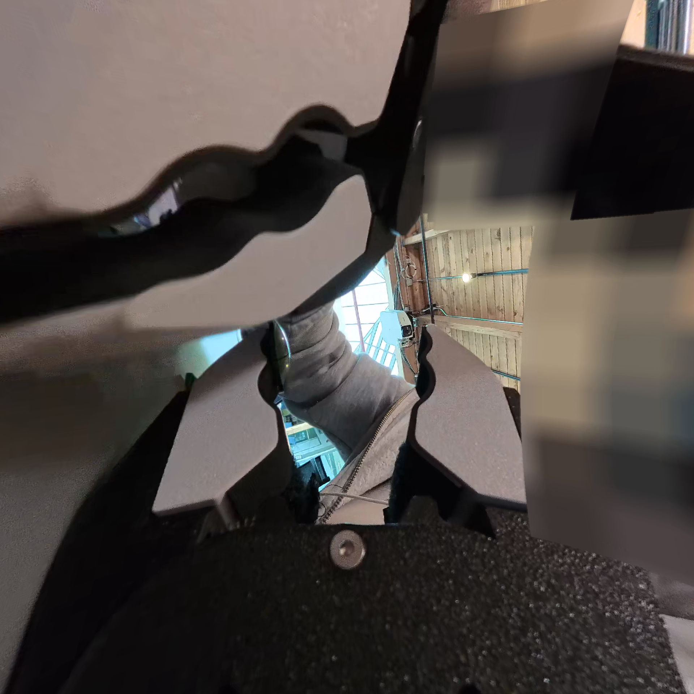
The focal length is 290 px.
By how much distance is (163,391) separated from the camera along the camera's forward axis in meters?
0.13

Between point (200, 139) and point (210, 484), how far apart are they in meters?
0.06

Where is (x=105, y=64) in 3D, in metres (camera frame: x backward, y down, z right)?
(-0.026, -0.025, -0.021)

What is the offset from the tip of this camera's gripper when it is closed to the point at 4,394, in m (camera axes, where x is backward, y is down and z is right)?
(0.092, 0.017, -0.062)

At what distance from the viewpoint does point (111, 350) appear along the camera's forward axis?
0.04 metres

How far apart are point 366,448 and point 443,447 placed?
297 mm

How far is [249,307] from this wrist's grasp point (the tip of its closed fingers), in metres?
0.09

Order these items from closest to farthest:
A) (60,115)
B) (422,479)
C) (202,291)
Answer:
(60,115), (202,291), (422,479)

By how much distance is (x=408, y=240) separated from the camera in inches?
167.35

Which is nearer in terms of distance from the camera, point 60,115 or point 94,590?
point 60,115

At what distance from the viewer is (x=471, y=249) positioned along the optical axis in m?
3.53

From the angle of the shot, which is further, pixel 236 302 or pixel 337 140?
pixel 337 140

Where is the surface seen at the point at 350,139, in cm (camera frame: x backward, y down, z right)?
(-8.7, -6.2, 0.1)

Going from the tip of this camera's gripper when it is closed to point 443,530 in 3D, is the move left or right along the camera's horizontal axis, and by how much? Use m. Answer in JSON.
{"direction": "right", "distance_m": 0.017}

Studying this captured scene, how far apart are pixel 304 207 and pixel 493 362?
154.66 inches

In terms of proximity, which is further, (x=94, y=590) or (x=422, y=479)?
(x=422, y=479)

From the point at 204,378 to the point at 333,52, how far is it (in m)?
0.09

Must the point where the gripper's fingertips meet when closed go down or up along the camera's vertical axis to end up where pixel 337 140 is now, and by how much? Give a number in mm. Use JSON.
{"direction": "up", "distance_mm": 51}

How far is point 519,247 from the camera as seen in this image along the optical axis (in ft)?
9.67

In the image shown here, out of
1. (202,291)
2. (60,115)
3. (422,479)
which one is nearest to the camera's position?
(60,115)

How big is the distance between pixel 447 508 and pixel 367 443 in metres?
0.31

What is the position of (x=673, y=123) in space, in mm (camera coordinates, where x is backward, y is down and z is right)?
(-75, -58, 84)

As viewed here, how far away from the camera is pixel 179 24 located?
2.9cm

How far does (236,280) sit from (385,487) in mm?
325

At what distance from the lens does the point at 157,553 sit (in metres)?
0.05

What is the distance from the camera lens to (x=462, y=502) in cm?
6.3

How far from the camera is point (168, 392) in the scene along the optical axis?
0.14 m
